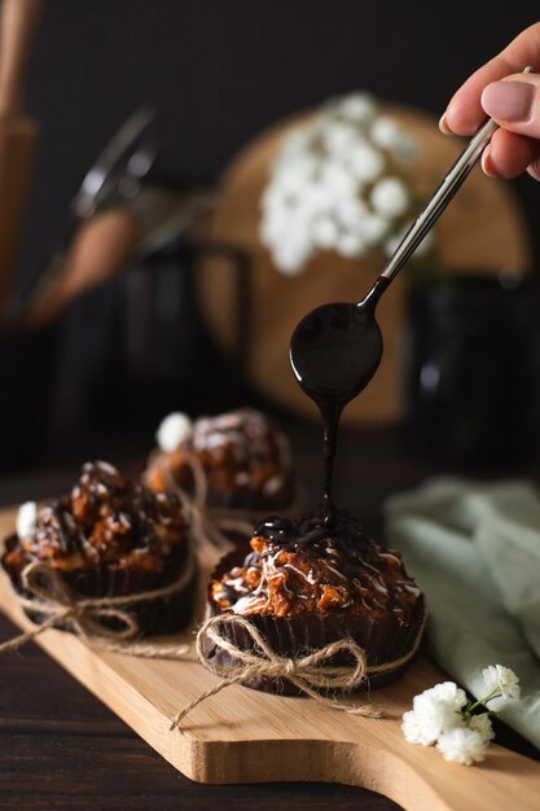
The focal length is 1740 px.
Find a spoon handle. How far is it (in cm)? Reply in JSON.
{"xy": [440, 198], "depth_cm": 61.3}
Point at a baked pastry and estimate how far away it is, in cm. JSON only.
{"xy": [317, 593], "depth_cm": 61.8}
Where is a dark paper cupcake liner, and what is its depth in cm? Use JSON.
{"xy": [316, 636], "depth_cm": 61.7}
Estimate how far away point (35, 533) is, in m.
0.677
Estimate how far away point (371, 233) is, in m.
0.874
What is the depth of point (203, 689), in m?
0.638
